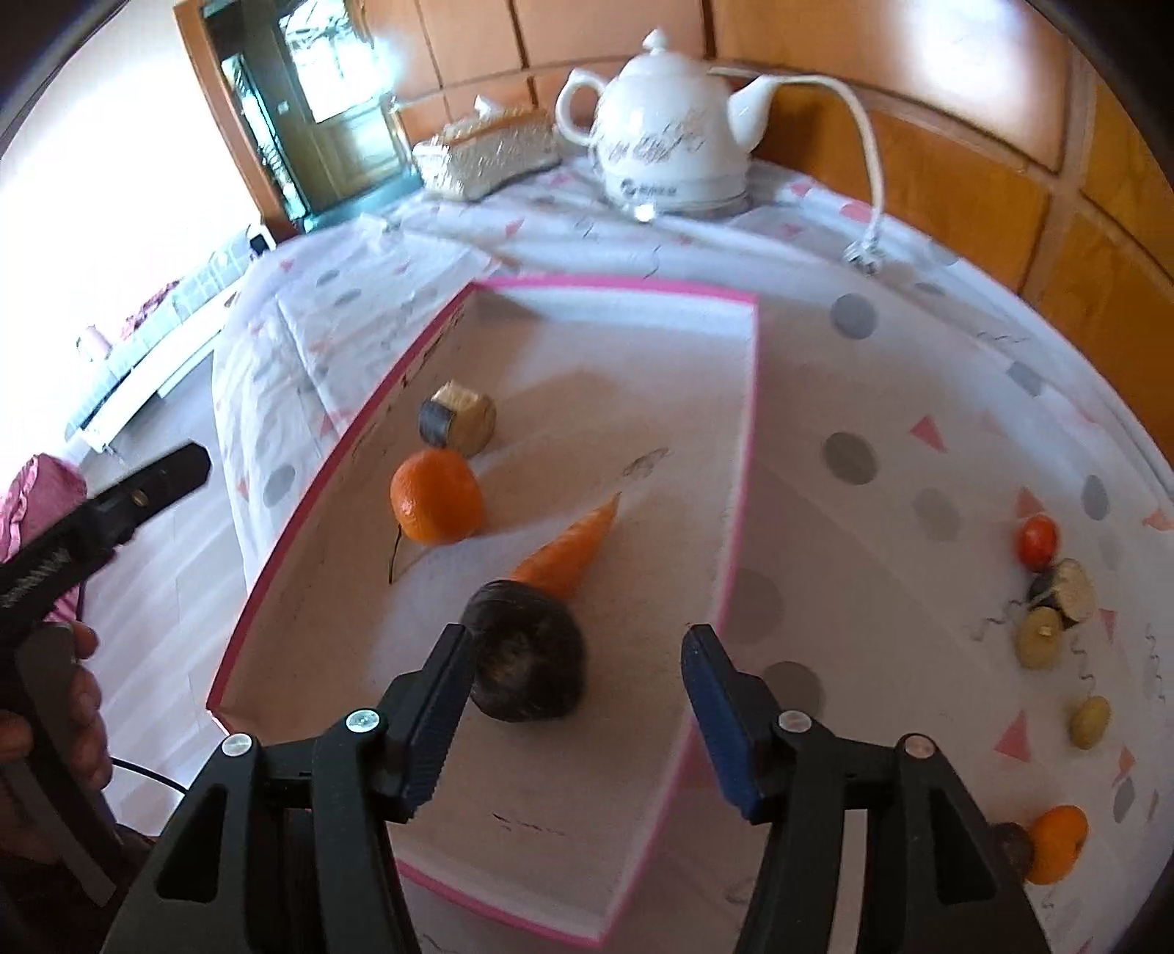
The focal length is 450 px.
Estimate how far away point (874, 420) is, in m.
0.202
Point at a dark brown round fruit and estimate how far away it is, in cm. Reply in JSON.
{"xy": [532, 654], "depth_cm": 14.0}
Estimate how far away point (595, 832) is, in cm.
12.8
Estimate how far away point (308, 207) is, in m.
2.826
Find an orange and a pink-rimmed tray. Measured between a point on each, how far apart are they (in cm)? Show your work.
Orange: at (438, 505), depth ≈ 17.2 cm
Pink-rimmed tray: at (621, 385), depth ≈ 23.4 cm
Offset in the image plane ≈ 10.2 cm
Depth offset = 23.4 − 17.2 = 6.2 cm
Straight-line distance = √(offset in the image plane² + depth offset²) = √(10.2² + 6.2²) = 11.9 cm
